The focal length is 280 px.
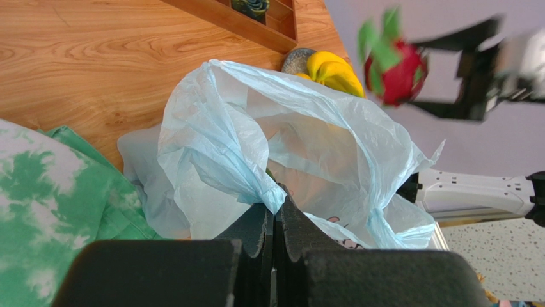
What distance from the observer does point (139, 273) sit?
1.22 inches

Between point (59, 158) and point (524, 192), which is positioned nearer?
point (59, 158)

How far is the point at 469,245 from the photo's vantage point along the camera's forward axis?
7.024ft

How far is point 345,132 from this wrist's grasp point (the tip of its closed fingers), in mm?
78

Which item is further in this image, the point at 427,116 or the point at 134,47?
the point at 427,116

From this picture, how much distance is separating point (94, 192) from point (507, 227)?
8.251 ft

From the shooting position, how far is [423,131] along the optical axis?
0.848 m

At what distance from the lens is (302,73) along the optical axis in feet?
2.137

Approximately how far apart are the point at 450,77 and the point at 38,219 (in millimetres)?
894

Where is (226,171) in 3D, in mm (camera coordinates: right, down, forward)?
(-22, 7, 123)

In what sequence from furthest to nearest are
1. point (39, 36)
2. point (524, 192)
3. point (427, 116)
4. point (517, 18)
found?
point (427, 116)
point (517, 18)
point (524, 192)
point (39, 36)

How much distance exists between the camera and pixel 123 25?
41.3cm

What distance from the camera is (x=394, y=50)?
1.266 feet

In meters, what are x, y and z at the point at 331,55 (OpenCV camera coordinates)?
(0.127, -0.238, 0.651)

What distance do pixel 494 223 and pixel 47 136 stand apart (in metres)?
2.546

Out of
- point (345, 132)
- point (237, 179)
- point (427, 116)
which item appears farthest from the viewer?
point (427, 116)

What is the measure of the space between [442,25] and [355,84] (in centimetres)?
29.2

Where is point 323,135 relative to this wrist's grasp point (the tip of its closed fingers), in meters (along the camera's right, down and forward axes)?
(0.035, -0.033, 0.052)

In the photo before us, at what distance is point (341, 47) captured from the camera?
0.828 metres

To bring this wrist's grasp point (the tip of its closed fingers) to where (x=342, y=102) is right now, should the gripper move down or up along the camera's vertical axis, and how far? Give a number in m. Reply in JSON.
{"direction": "up", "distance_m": 0.056}

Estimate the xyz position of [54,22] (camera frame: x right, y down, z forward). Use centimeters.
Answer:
(-29.0, -17.4, 35.5)

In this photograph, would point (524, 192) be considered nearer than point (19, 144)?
No

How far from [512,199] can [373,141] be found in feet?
1.613

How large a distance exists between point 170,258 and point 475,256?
275.0 cm

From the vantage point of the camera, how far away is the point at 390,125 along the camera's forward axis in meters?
0.201

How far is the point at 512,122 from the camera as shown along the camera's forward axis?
27.89 inches

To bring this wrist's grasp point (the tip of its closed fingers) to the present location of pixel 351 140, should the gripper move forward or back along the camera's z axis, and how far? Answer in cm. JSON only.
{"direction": "forward", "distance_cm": 4.8}
